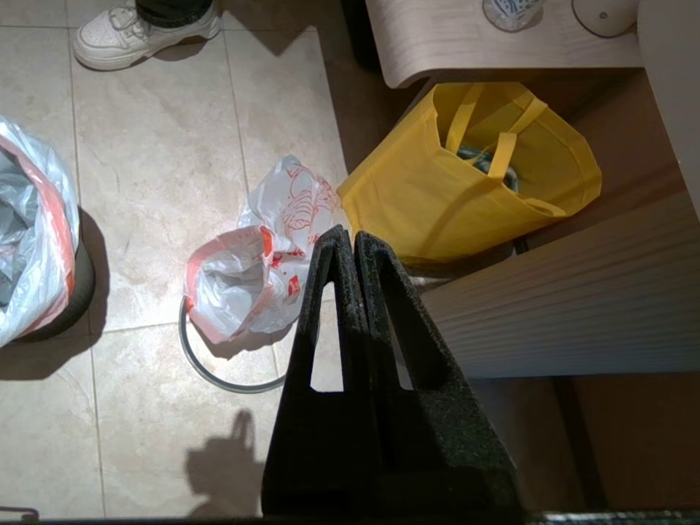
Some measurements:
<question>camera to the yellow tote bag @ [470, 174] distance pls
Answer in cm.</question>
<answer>63.8</answer>
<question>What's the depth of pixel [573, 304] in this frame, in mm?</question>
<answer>474</answer>
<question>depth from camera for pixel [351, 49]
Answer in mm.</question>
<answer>1056</answer>
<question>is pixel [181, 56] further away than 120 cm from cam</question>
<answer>no</answer>
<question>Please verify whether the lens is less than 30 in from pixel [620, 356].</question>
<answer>yes</answer>
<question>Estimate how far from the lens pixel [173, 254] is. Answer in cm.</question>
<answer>84.1</answer>
